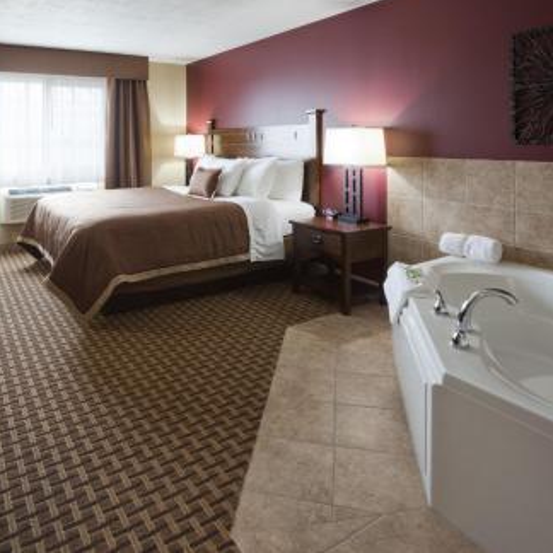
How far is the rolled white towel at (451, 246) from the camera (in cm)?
327.3
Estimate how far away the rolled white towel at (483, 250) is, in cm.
310.4
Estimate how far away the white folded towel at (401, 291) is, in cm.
267.8
